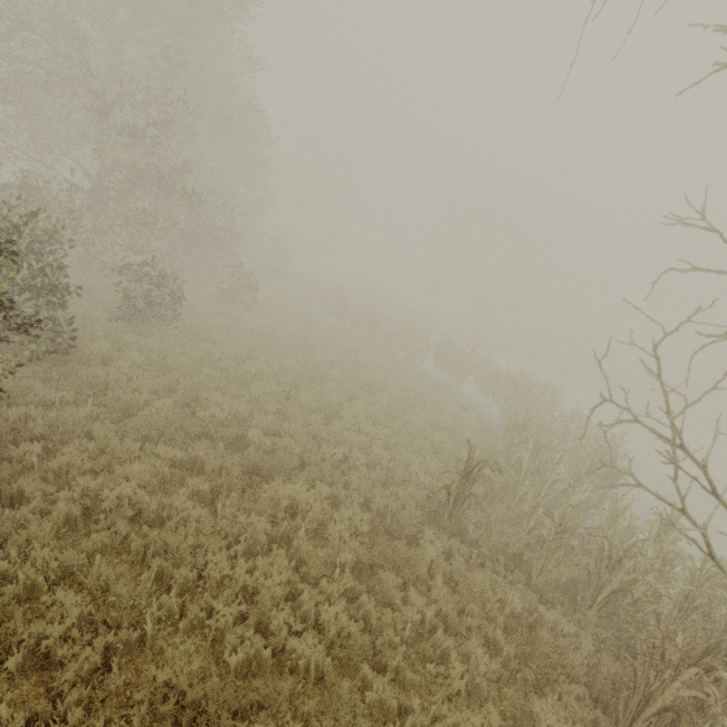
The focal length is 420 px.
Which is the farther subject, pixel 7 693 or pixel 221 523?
pixel 221 523

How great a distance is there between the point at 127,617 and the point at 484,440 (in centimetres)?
1020

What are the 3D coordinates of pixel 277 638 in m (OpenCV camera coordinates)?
(-1.00, 3.16, 4.85)

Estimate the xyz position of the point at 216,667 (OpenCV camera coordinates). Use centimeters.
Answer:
(-163, 336, 465)

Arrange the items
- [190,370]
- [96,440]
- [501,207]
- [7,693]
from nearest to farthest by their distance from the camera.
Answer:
[7,693] → [96,440] → [190,370] → [501,207]

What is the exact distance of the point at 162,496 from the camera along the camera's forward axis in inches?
255

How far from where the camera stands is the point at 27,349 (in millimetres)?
9437

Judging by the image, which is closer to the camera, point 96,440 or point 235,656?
point 235,656

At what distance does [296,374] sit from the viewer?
43.0 feet

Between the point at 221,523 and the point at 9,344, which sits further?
the point at 9,344

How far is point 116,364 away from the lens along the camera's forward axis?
10281 millimetres

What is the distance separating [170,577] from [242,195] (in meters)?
26.3

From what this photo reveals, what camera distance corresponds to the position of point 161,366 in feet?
36.9

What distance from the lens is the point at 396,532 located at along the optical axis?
762 centimetres

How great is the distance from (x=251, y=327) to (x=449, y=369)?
10079 mm

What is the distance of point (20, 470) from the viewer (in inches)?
249

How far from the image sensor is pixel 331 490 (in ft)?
26.7

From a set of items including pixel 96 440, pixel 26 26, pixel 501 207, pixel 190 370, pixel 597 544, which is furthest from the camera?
pixel 501 207

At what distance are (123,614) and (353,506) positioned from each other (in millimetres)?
3963

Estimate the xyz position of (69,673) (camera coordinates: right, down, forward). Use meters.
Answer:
(-2.68, 2.82, 3.81)

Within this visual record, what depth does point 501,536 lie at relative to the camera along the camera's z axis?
8.21m
